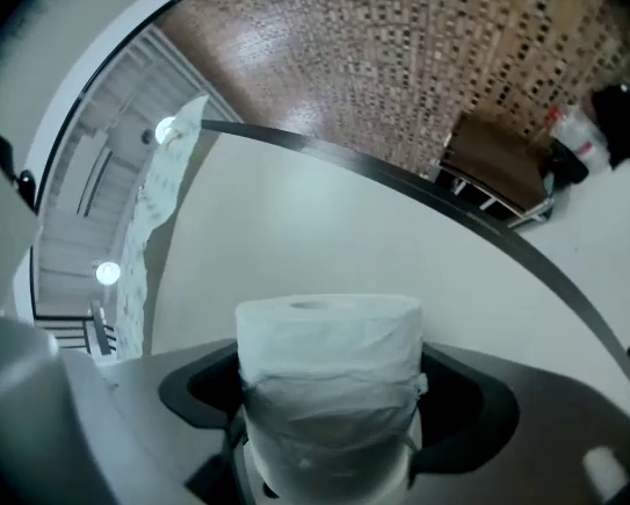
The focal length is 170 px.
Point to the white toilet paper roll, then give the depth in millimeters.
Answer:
(331,356), 51 millimeters

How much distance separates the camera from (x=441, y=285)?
0.468ft

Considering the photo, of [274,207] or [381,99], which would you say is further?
[381,99]

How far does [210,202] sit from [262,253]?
15.8cm

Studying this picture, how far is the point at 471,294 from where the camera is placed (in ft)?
0.425

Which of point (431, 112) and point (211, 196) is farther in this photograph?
point (431, 112)

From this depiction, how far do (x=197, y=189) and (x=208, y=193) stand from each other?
0.143 ft

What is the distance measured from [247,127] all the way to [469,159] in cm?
166.7

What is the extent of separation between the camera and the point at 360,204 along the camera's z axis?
18.1 centimetres

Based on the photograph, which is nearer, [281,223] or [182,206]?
[281,223]

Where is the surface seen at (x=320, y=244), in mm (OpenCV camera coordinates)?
(6, -9, 195)

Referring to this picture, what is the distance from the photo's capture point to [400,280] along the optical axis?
159 millimetres

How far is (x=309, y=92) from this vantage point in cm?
182.0

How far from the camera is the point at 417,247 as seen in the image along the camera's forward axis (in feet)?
0.509

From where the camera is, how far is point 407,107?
1384 mm

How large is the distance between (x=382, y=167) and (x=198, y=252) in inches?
12.40

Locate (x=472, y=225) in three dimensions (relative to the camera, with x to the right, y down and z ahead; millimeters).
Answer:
(158, -28, 135)

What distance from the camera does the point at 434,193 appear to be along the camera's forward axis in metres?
0.155
